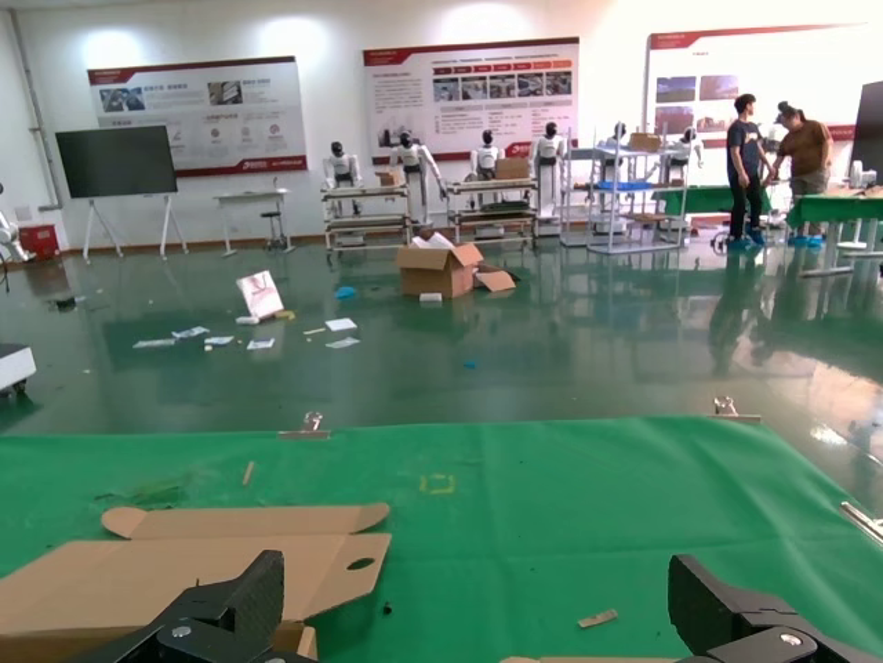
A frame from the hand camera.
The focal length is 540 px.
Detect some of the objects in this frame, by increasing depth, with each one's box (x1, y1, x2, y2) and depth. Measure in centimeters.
1. flattened cardboard box: [0, 504, 390, 663], 43.1 cm
2. white paper sheet: [326, 318, 357, 332], 416.9 cm
3. flattened cardboard box: [396, 243, 483, 298], 430.3 cm
4. black display screen: [57, 126, 178, 199], 626.4 cm
5. wall poster board: [646, 25, 873, 148], 631.3 cm
6. wall poster board: [88, 57, 308, 177], 648.5 cm
7. wall poster board: [363, 37, 579, 163], 660.2 cm
8. white humanoid robot: [469, 130, 504, 209], 670.4 cm
9. white humanoid robot: [530, 122, 567, 220], 674.2 cm
10. white humanoid robot: [389, 131, 447, 225], 680.8 cm
11. white humanoid robot: [323, 141, 363, 217], 682.3 cm

